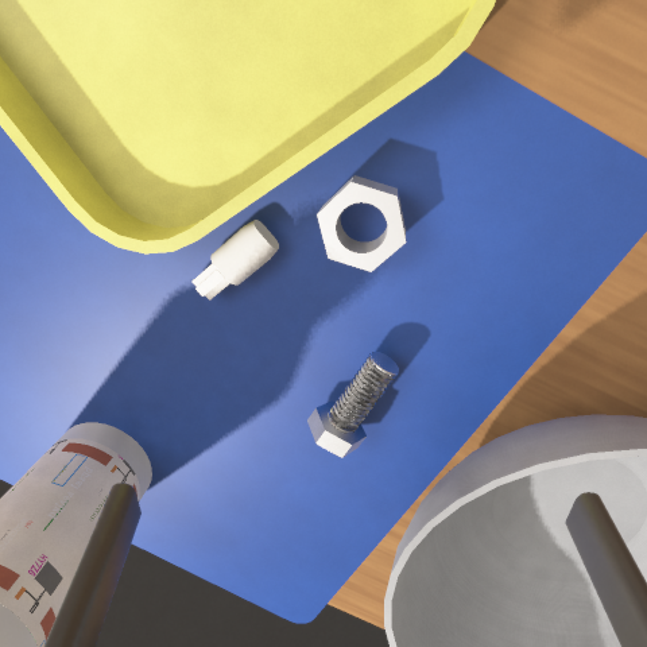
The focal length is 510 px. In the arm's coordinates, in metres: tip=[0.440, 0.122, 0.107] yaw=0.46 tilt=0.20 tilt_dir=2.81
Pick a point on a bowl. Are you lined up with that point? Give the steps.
Bowl: at (531, 557)
Where the gripper would land: (376, 313)
Error right in the picture: about 0.092 m
Error up in the picture: about -0.134 m
Picture right, in the arm's axes = (cos(yaw), sin(yaw)) = (cos(0.46), sin(0.46)) = (0.896, 0.444)
Picture up, in the arm's axes = (-sin(yaw), cos(yaw)) = (-0.444, 0.896)
Move = error right * picture right + error up * picture up = 0.092 * (0.896, 0.444) + (-0.134) * (-0.444, 0.896) = (0.142, -0.079) m
Goal = tip + move = (0.440, 0.122) + (0.142, -0.079) = (0.582, 0.043) m
Length of the move = sqrt(0.142^2 + (-0.079)^2) = 0.162 m
Lined up (within 0.02 m)? 0.162 >= 0.02, so no
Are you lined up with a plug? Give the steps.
Plug: at (237, 259)
Where the gripper would land: (376, 313)
Error right in the picture: about -0.061 m
Error up in the picture: about 0.026 m
Picture right, in the arm's axes = (cos(yaw), sin(yaw)) = (cos(0.46), sin(0.46)) = (0.896, 0.444)
Picture up, in the arm's axes = (-sin(yaw), cos(yaw)) = (-0.444, 0.896)
Move = error right * picture right + error up * picture up = -0.061 * (0.896, 0.444) + 0.026 * (-0.444, 0.896) = (-0.066, -0.004) m
Goal = tip + move = (0.440, 0.122) + (-0.066, -0.004) = (0.374, 0.118) m
Length of the move = sqrt((-0.066)^2 + (-0.004)^2) = 0.066 m
Lined up (within 0.02 m)? 0.066 >= 0.02, so no
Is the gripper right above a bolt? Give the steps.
Bolt: at (352, 406)
Where the gripper would land: (376, 313)
Error right in the picture: about -0.008 m
Error up in the picture: about -0.038 m
Picture right, in the arm's axes = (cos(yaw), sin(yaw)) = (cos(0.46), sin(0.46)) = (0.896, 0.444)
Picture up, in the arm's axes = (-sin(yaw), cos(yaw)) = (-0.444, 0.896)
Move = error right * picture right + error up * picture up = -0.008 * (0.896, 0.444) + (-0.038) * (-0.444, 0.896) = (0.010, -0.038) m
Goal = tip + move = (0.440, 0.122) + (0.010, -0.038) = (0.450, 0.084) m
Length of the move = sqrt(0.010^2 + (-0.038)^2) = 0.039 m
Lined up (within 0.02 m)? 0.039 >= 0.02, so no
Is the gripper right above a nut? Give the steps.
Nut: at (352, 247)
Where the gripper would land: (376, 313)
Error right in the picture: about -0.012 m
Error up in the picture: about 0.035 m
Picture right, in the arm's axes = (cos(yaw), sin(yaw)) = (cos(0.46), sin(0.46)) = (0.896, 0.444)
Picture up, in the arm's axes = (-sin(yaw), cos(yaw)) = (-0.444, 0.896)
Move = error right * picture right + error up * picture up = -0.012 * (0.896, 0.444) + 0.035 * (-0.444, 0.896) = (-0.026, 0.026) m
Goal = tip + move = (0.440, 0.122) + (-0.026, 0.026) = (0.414, 0.148) m
Length of the move = sqrt((-0.026)^2 + 0.026^2) = 0.037 m
Lined up (within 0.02 m)? 0.037 >= 0.02, so no
